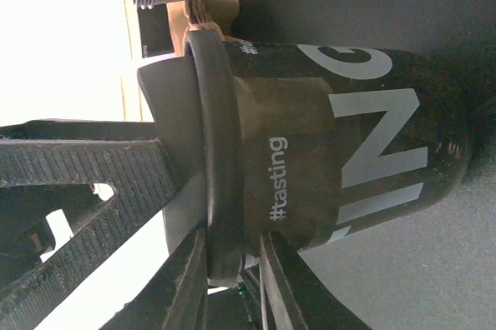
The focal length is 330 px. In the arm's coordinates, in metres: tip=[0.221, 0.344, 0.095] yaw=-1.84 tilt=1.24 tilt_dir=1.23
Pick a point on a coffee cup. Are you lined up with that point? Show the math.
Coffee cup: pixel (362, 151)
Going straight down, the gripper lands at: (234, 248)
Gap right in the image ~ 0.001 m
Gap up in the image ~ 0.026 m
Image right, in the arm's axes = (cos(yaw), sin(yaw)) = (cos(-1.84), sin(-1.84)) = (-0.266, -0.964)
Image up, in the arm's axes = (-sin(yaw), cos(yaw)) = (0.964, -0.266)
Move = gap right * image right + gap up * image up = 0.001 * (-0.266, -0.964) + 0.026 * (0.964, -0.266) = (0.025, -0.008) m
Goal = tip + move = (0.221, 0.344) + (0.025, -0.008) = (0.246, 0.336) m
Distance to move = sqrt(0.025**2 + (-0.008)**2) = 0.026 m
Lined up (within 0.02 m)? 0.026 >= 0.02, so no
